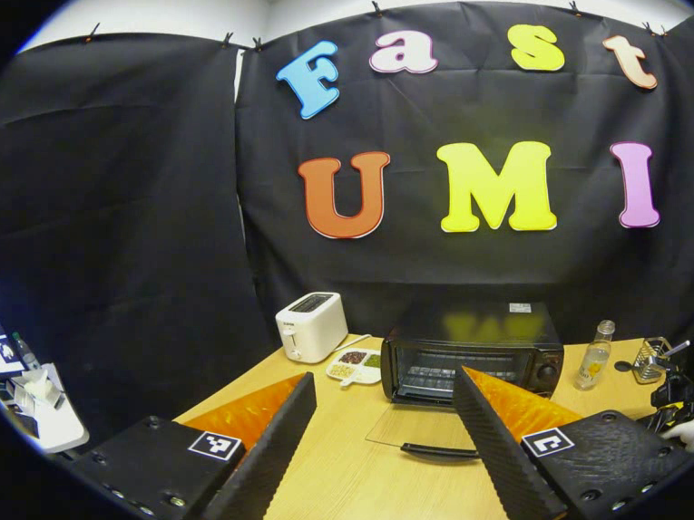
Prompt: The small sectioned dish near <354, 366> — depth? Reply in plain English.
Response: The camera sees the small sectioned dish near <354, 366> at a depth of 670 millimetres.

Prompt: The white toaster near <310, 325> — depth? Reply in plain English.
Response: The camera sees the white toaster near <310, 325> at a depth of 691 millimetres.

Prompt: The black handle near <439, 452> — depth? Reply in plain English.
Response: The camera sees the black handle near <439, 452> at a depth of 364 millimetres.

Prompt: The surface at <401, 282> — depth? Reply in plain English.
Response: The camera sees the surface at <401, 282> at a depth of 828 millimetres.

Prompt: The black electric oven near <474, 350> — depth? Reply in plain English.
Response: The camera sees the black electric oven near <474, 350> at a depth of 412 millimetres.

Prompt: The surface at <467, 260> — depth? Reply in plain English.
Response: The camera sees the surface at <467, 260> at a depth of 749 millimetres.

